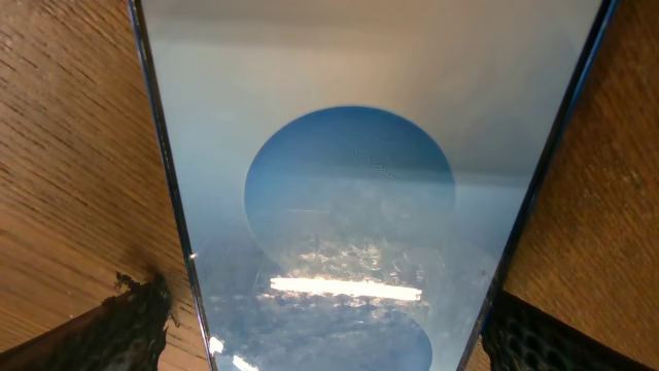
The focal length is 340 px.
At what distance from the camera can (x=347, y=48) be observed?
0.198 feet

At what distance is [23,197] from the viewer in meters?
0.08

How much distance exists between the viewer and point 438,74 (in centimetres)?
6.2

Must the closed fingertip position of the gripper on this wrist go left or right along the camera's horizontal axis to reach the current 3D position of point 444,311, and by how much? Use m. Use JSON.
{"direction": "right", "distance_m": 0.032}

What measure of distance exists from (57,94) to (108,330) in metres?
0.05

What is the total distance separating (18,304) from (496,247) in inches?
5.38

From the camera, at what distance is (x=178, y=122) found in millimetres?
69

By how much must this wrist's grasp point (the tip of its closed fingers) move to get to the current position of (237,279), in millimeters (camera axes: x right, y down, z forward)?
(-24, -9, -7)

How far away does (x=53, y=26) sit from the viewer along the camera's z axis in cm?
6.3

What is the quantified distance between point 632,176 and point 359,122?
0.218 feet

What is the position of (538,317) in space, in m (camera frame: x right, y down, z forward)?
(0.048, 0.030, 0.077)

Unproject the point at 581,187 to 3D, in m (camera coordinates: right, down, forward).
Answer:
(0.060, 0.000, 0.079)

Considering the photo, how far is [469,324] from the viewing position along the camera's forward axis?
9.3 cm

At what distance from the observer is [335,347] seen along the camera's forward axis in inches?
3.86

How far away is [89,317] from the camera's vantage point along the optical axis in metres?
0.07

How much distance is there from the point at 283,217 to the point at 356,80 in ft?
0.11

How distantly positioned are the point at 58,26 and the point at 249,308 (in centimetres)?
7.7

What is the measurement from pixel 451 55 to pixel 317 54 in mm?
24

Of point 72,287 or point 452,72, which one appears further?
point 72,287

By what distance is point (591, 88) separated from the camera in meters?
0.07

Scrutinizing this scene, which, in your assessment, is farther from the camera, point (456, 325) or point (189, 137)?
point (456, 325)

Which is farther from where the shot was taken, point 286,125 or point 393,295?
point 393,295

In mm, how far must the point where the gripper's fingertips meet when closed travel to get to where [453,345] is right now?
39

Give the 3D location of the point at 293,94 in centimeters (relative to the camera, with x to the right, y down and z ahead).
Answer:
(-0.7, -1.8, 6.4)
